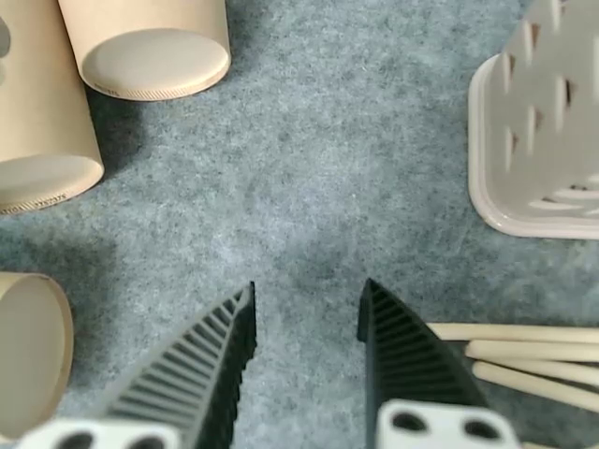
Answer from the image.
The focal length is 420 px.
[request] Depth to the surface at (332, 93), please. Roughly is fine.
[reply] That's 17 centimetres.
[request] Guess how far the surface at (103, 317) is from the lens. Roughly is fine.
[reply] Roughly 17 centimetres.
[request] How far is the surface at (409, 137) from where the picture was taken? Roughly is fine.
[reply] Close to 16 centimetres.
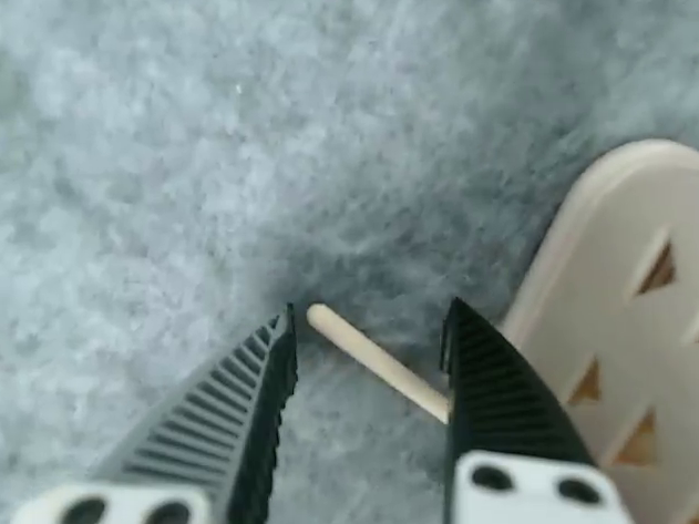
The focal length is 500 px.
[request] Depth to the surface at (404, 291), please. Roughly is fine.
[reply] That's 12 centimetres.
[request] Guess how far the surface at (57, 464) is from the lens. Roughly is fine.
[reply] Roughly 14 centimetres.
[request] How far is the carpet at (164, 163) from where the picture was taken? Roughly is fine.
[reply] Close to 10 centimetres.
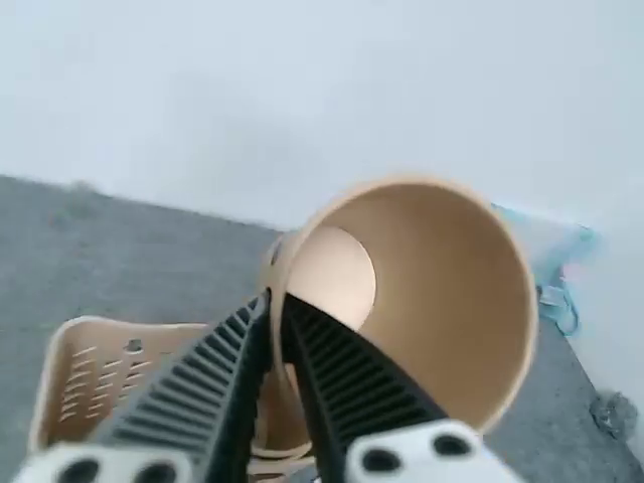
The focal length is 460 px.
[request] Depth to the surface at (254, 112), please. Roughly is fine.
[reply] That's 50 centimetres.
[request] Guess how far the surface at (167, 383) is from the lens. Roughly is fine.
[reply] Roughly 9 centimetres.
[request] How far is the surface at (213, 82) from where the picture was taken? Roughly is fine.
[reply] Close to 47 centimetres.
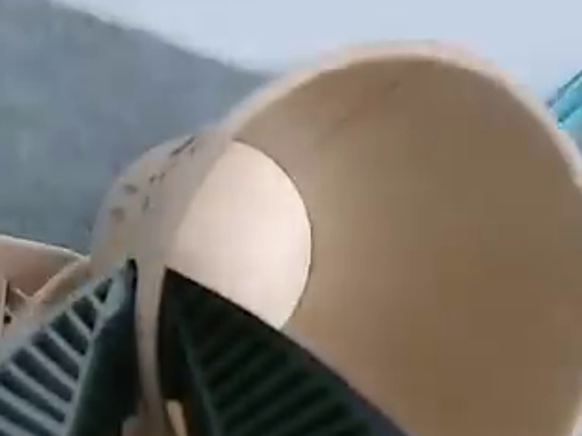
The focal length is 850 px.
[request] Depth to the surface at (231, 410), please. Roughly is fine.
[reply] That's 10 centimetres.
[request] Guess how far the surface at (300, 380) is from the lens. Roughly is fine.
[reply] Roughly 10 centimetres.
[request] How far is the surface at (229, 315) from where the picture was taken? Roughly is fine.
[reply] Close to 12 centimetres.
